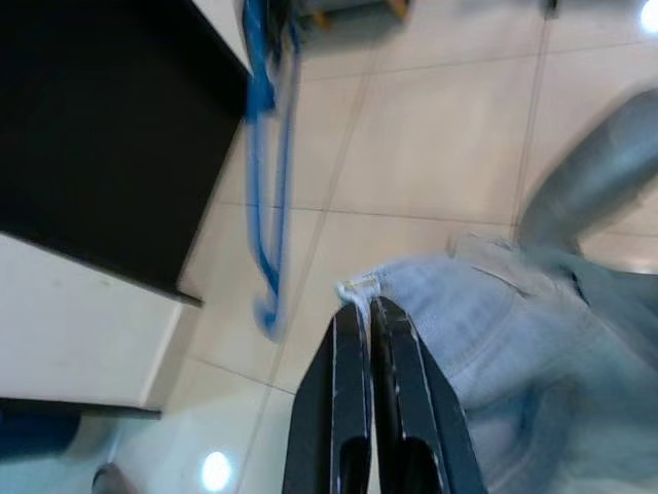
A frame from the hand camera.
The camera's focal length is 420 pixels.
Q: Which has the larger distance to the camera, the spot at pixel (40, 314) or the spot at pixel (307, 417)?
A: The spot at pixel (40, 314).
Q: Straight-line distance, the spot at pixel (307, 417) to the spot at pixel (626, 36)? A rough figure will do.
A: 120 cm.
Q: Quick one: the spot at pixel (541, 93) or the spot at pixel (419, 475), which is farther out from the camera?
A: The spot at pixel (541, 93).
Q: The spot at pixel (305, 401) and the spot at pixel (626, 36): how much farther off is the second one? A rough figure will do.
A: 86 cm.
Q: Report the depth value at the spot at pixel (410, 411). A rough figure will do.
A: 7 cm.
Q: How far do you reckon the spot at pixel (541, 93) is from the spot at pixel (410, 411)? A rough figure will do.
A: 111 cm.
